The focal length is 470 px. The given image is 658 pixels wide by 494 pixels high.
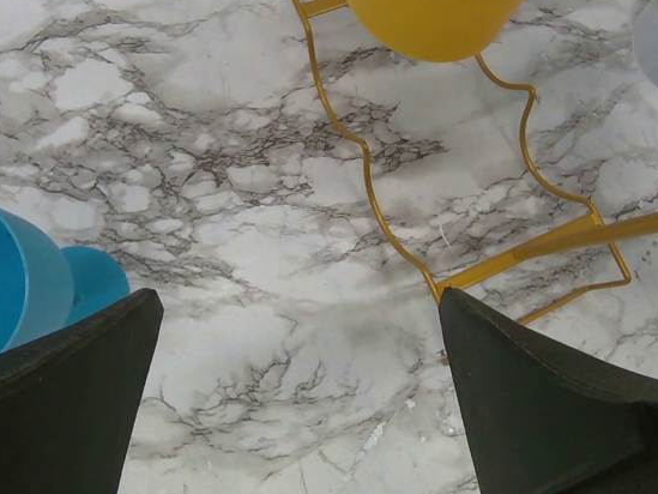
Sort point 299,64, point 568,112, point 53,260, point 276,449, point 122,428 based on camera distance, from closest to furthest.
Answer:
point 122,428, point 53,260, point 276,449, point 299,64, point 568,112

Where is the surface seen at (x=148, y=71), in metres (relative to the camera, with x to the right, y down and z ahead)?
(-0.145, -0.140, 0.369)

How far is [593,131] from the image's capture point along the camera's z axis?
0.428 m

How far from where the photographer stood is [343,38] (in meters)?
0.400

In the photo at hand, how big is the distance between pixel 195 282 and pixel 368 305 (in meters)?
0.133

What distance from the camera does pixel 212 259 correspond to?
35.5cm

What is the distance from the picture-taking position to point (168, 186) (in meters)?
0.358

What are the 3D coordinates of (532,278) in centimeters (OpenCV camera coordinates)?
(17.1, 2.7, 39.6)

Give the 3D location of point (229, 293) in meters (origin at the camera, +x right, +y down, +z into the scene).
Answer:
(-0.075, 0.035, 0.354)

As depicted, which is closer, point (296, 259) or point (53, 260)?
point (53, 260)

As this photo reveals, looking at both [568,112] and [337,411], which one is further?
[568,112]

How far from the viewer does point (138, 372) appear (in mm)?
132

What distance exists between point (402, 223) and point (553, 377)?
0.308 m

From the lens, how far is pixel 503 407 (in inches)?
3.96

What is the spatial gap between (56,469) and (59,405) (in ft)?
0.040

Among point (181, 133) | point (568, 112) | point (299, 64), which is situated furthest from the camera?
point (568, 112)

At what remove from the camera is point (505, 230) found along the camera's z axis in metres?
0.399

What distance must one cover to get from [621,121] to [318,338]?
1.130ft

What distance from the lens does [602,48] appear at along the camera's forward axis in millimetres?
444

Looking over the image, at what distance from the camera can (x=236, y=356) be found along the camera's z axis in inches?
13.71

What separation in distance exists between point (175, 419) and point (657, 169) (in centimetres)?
46.7

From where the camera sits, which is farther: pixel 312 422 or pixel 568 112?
pixel 568 112

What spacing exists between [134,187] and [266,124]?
0.114 metres
